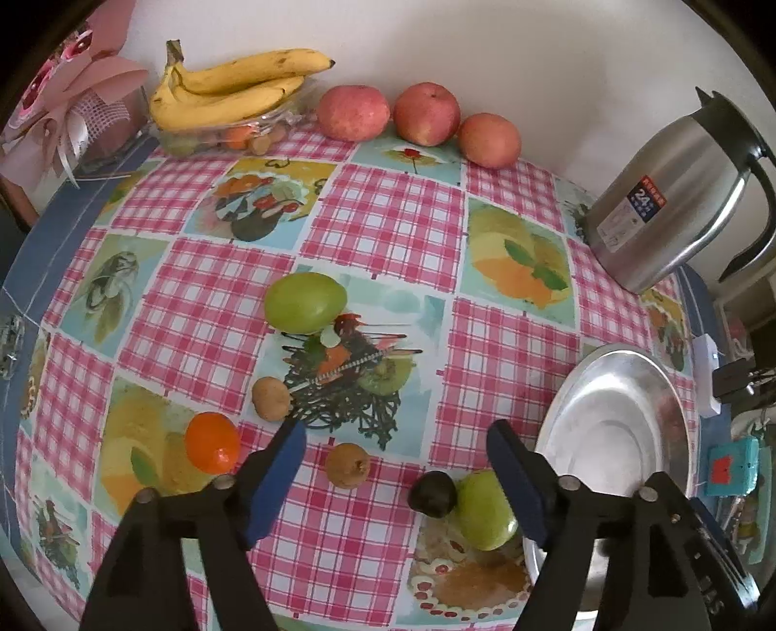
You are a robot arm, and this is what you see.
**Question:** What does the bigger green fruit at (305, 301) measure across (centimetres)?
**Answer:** About 5.2 centimetres.

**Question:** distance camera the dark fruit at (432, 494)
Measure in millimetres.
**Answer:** 151 millimetres or so.

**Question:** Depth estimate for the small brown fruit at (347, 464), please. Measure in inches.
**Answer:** That's 5.8 inches.

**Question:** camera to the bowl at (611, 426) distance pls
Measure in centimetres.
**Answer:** Its depth is about 20.4 centimetres.

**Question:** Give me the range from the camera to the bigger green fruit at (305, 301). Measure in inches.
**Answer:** Somewhere near 6.6 inches.

